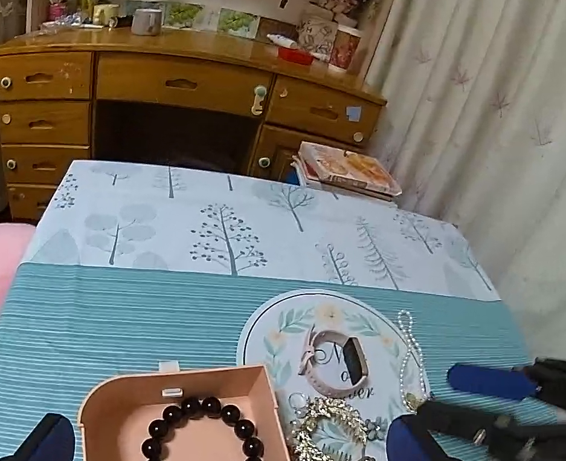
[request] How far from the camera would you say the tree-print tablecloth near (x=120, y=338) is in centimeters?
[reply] 28.3 cm
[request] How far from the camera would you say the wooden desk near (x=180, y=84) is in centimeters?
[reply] 97.0 cm
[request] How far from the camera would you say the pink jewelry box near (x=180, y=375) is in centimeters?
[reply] 22.8 cm
